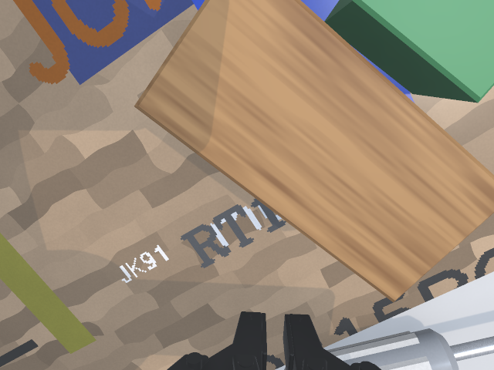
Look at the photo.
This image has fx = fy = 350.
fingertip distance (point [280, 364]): 36 millimeters
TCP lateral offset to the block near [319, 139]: right by 6 millimeters
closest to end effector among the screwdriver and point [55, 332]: the screwdriver
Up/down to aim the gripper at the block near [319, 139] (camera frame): up
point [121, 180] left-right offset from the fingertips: left by 57 millimeters
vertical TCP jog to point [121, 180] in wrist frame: up by 52 millimeters
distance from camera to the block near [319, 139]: 73 millimeters
